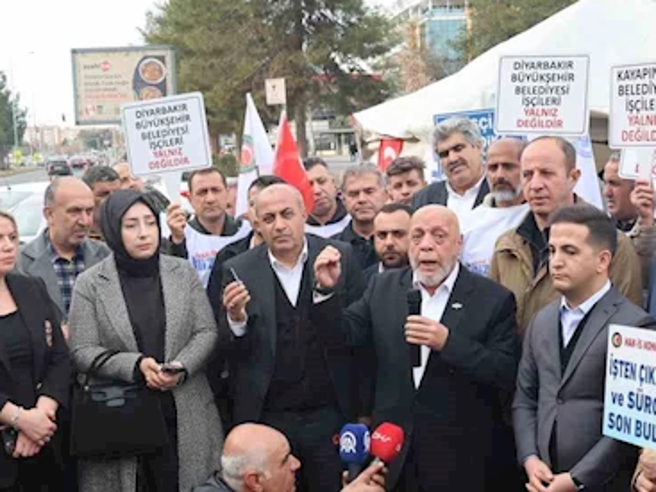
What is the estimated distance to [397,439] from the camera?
135 inches

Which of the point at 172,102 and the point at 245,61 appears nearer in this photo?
the point at 172,102

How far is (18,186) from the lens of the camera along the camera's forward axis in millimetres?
14252

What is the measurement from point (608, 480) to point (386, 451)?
2.74ft

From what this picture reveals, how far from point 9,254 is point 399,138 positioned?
12276 mm

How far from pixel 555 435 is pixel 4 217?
7.79ft

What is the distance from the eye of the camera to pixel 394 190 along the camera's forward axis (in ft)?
21.2

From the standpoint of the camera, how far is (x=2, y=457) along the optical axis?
12.5 feet

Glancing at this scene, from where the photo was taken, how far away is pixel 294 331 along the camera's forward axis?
4.19 metres

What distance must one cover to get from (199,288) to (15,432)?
40.7 inches

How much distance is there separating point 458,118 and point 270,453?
343cm

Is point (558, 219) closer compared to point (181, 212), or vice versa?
point (558, 219)

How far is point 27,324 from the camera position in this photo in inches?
154

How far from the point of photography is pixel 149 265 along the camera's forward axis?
168 inches

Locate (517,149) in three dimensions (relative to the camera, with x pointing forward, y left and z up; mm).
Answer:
(5223, -1005, 517)

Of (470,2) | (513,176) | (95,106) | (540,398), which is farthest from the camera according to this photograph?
(470,2)

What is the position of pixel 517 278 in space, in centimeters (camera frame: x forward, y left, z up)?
(450, -86, -15)

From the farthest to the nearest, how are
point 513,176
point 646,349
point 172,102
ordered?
point 172,102 > point 513,176 > point 646,349

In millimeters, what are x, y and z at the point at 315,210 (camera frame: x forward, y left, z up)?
(6893, 95, 257)

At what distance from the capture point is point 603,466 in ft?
11.5

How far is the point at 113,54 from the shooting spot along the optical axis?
1229 inches

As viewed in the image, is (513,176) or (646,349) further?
(513,176)

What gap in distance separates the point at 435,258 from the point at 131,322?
1349 millimetres
